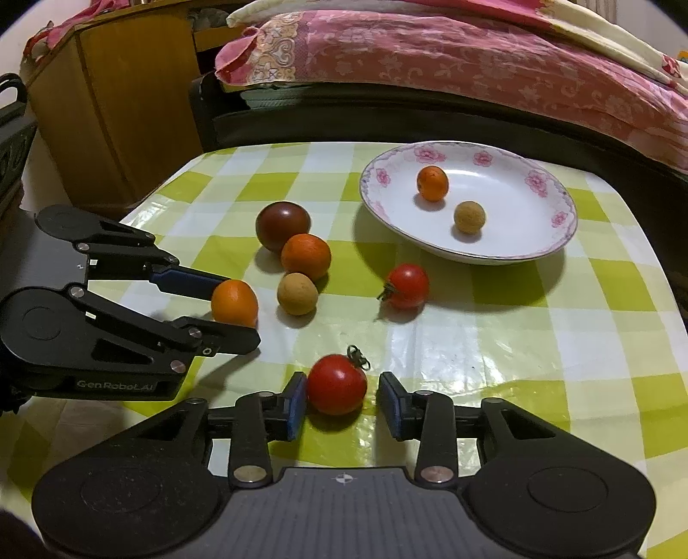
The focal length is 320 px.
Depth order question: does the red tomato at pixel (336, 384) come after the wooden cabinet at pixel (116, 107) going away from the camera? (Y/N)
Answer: N
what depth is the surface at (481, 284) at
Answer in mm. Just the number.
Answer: 204
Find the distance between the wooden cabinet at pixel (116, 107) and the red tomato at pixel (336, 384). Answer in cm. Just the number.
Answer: 79.6
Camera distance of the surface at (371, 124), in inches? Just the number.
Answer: 13.2
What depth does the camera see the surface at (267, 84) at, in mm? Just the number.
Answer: 336
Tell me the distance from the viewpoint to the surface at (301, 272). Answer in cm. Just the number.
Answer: 20.6
